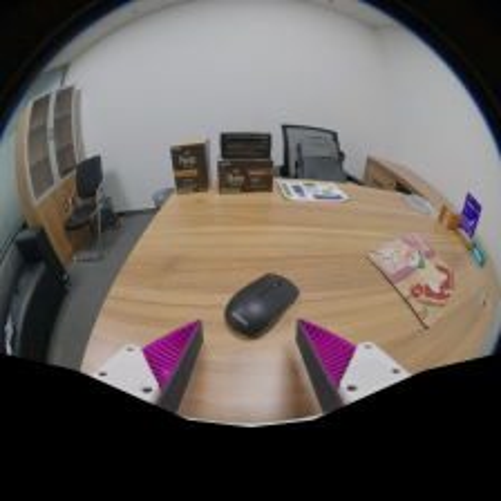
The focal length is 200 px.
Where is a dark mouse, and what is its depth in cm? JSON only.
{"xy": [253, 309], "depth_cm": 22.0}
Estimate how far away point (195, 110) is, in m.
1.29
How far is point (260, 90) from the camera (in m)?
1.19
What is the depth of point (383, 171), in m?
1.05
